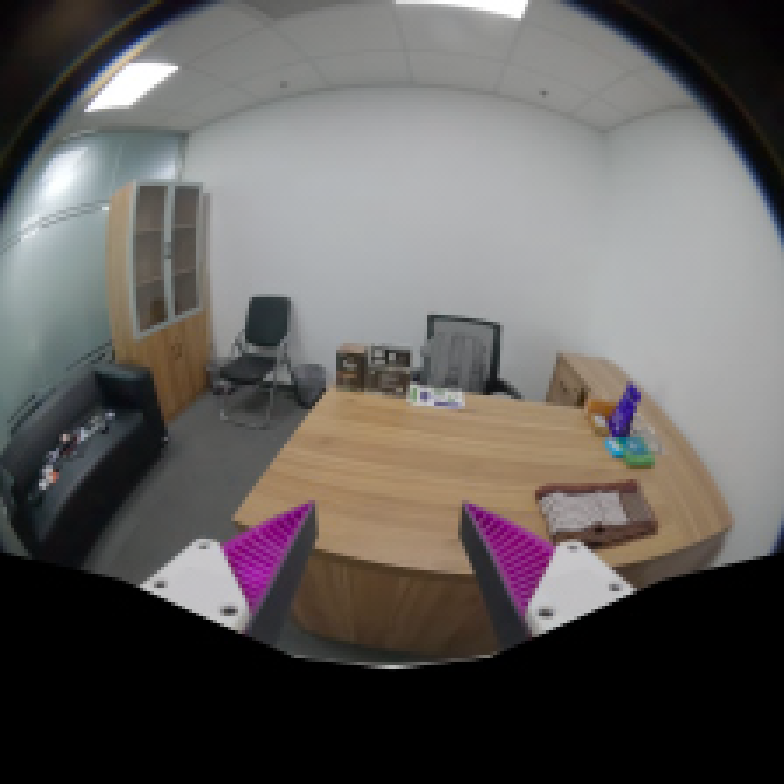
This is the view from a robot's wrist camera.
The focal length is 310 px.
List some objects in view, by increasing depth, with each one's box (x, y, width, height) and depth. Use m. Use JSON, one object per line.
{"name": "brown fabric basket", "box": [536, 480, 122, 70], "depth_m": 0.597}
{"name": "green packet", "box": [620, 438, 34, 31], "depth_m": 0.754}
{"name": "brown cardboard box", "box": [336, 343, 32, 49], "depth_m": 1.009}
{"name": "brown cardboard box", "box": [364, 368, 46, 28], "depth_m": 1.028}
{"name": "black office chair", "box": [413, 315, 109, 84], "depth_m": 1.490}
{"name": "wooden cabinet", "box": [546, 354, 46, 52], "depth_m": 1.522}
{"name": "gray trash bin", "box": [290, 364, 36, 46], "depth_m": 2.243}
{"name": "black office chair", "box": [220, 298, 70, 132], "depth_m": 2.363}

